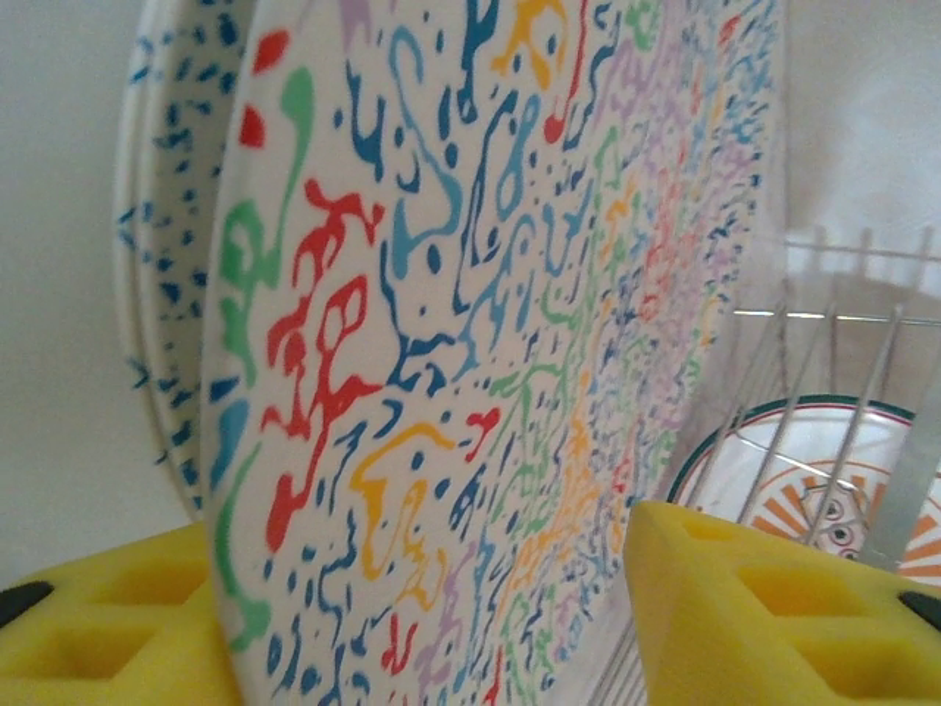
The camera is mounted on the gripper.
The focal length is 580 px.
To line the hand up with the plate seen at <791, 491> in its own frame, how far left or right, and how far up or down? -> 0.168 meters right; 0.142 meters down
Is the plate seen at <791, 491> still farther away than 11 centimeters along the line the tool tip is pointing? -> yes
